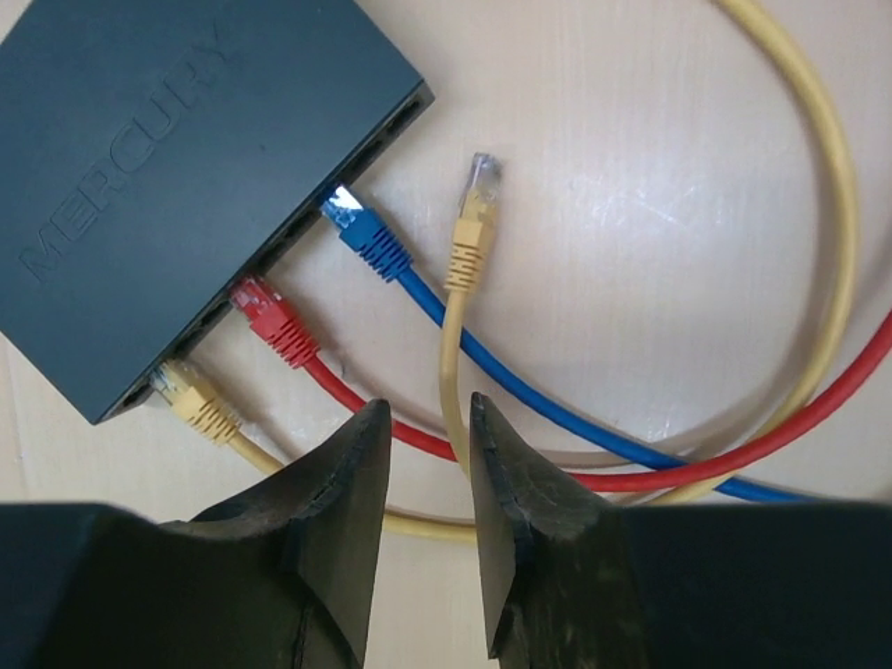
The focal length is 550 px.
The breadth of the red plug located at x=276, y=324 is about 1.5 cm.
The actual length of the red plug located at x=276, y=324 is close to 3.4 cm.
